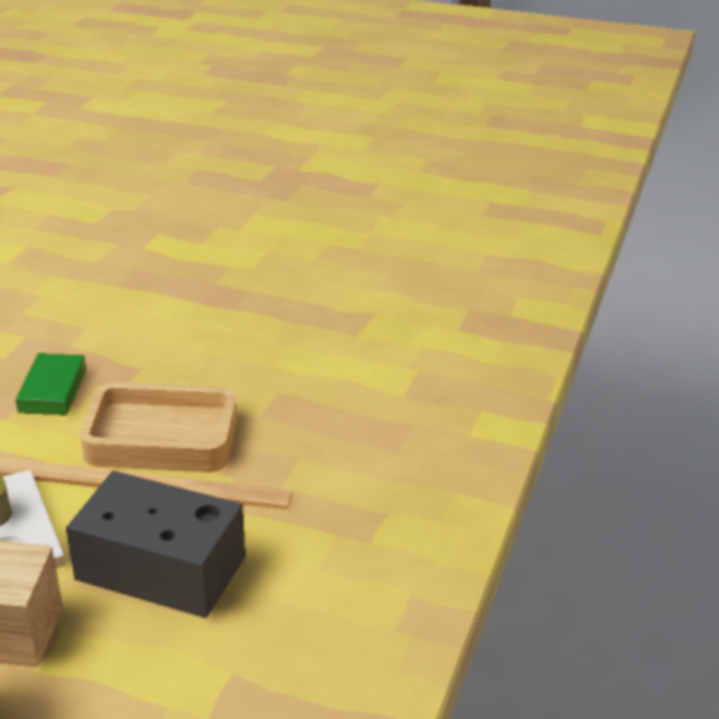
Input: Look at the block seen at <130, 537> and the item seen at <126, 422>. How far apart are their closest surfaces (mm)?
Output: 49 mm
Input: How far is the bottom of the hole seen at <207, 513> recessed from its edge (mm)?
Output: 7 mm
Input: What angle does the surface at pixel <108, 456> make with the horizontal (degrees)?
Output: 90 deg
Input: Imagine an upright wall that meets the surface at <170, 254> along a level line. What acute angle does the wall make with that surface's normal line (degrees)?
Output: 0 deg
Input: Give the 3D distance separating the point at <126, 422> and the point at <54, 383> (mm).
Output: 61 mm
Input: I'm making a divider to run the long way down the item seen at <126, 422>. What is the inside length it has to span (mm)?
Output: 80 mm
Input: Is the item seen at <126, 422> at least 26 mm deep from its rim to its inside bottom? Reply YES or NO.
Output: NO
